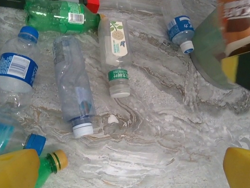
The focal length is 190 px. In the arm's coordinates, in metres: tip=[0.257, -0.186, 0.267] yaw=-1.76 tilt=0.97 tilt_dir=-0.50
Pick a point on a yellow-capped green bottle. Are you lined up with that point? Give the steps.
Yellow-capped green bottle: at (50, 164)
Going straight down, the gripper lands at: (67, 173)
Error right in the image ~ -0.029 m
Error up in the image ~ 0.010 m
Image right, in the arm's axes = (cos(yaw), sin(yaw)) = (cos(-1.76), sin(-1.76)) = (-0.188, -0.982)
Image up, in the arm's axes = (-sin(yaw), cos(yaw)) = (0.982, -0.188)
Move = error right * image right + error up * image up = -0.029 * (-0.188, -0.982) + 0.010 * (0.982, -0.188) = (0.015, 0.027) m
New position = tip + move = (0.257, -0.186) + (0.015, 0.027) = (0.272, -0.159) m
Distance to move = sqrt(0.015**2 + 0.027**2) = 0.031 m
Lined up (within 0.02 m)? 0.031 >= 0.02, so no
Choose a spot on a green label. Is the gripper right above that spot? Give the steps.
Green label: at (117, 74)
Going straight down, the gripper lands at: (67, 173)
Error right in the image ~ 0.065 m
Error up in the image ~ 0.173 m
Image right, in the arm's axes = (cos(yaw), sin(yaw)) = (cos(-1.76), sin(-1.76)) = (-0.188, -0.982)
Image up, in the arm's axes = (-sin(yaw), cos(yaw)) = (0.982, -0.188)
Move = error right * image right + error up * image up = 0.065 * (-0.188, -0.982) + 0.173 * (0.982, -0.188) = (0.158, -0.096) m
New position = tip + move = (0.257, -0.186) + (0.158, -0.096) = (0.415, -0.282) m
Distance to move = sqrt(0.158**2 + (-0.096)**2) = 0.185 m
Lined up (within 0.02 m)? 0.185 >= 0.02, so no
